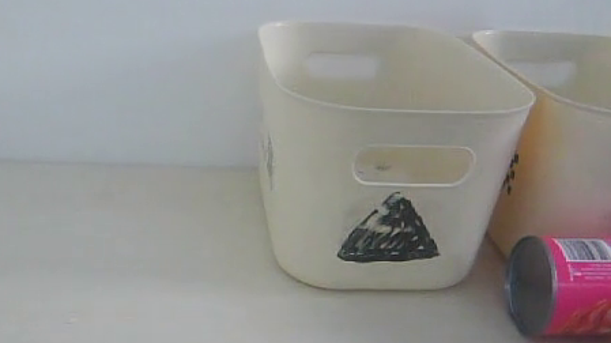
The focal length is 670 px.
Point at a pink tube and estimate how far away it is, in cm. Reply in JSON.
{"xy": [607, 285], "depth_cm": 42.5}
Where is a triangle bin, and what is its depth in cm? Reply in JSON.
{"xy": [392, 165], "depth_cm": 57.0}
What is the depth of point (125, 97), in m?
0.635
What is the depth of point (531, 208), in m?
0.512
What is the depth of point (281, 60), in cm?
60.0
